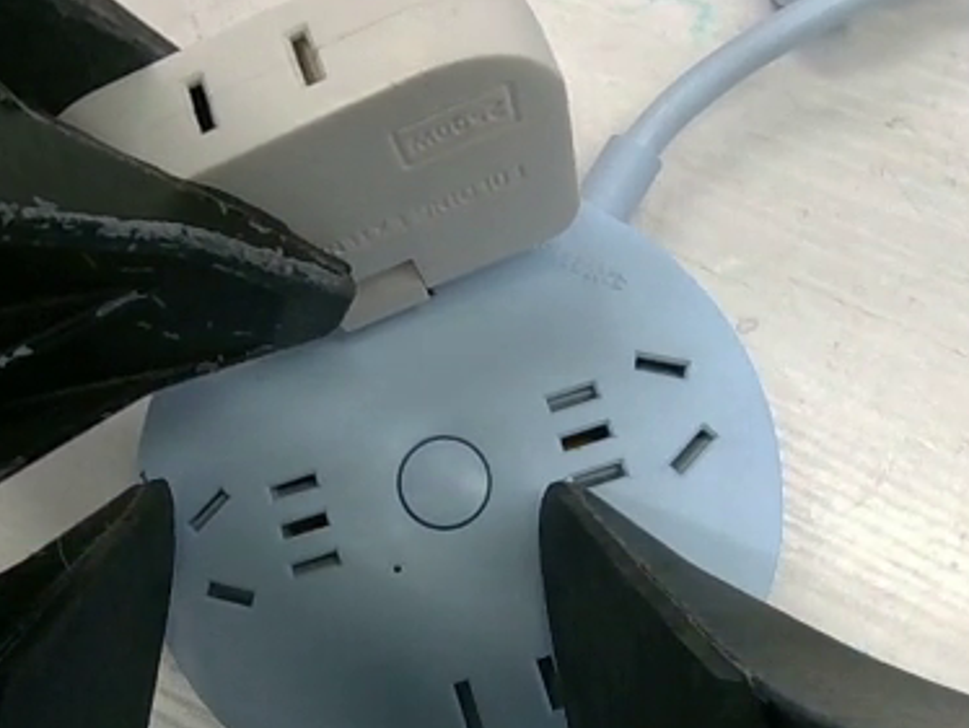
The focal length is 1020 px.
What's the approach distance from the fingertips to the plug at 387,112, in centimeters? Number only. 1.2
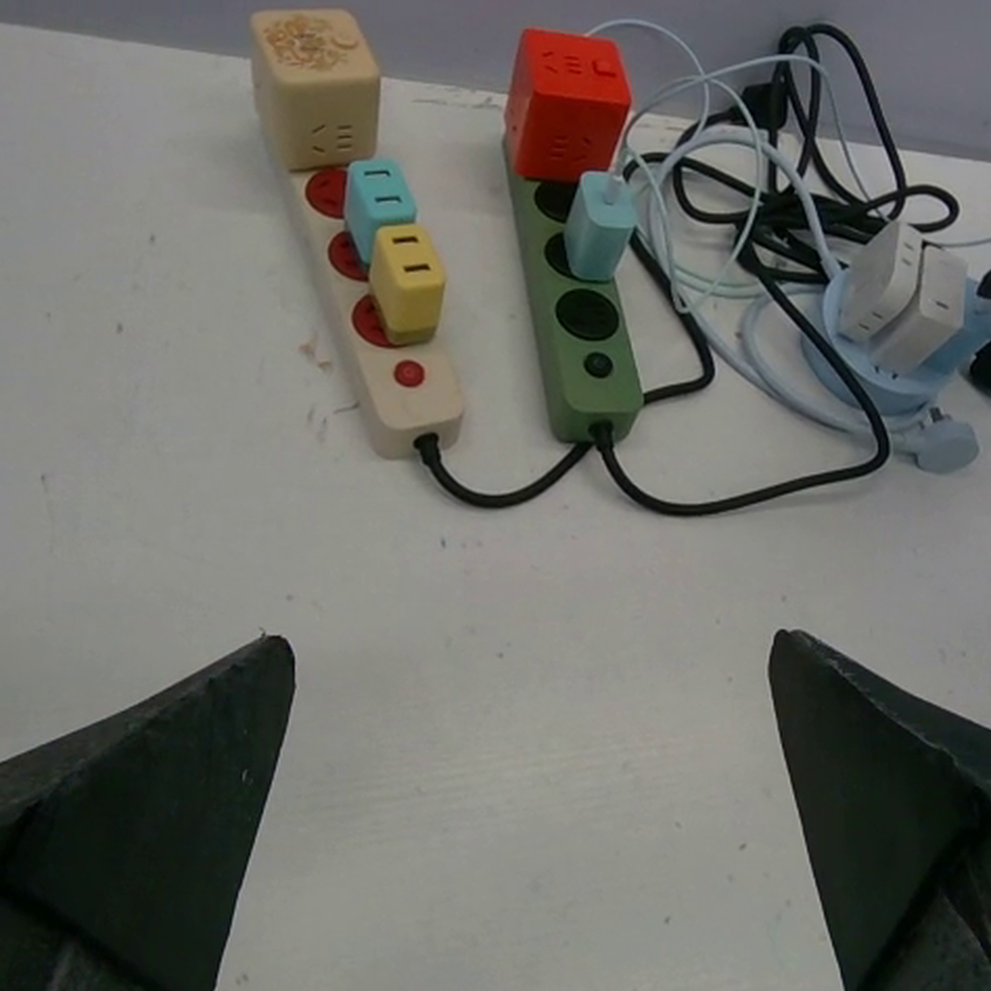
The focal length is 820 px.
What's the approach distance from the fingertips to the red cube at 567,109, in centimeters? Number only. 39.1
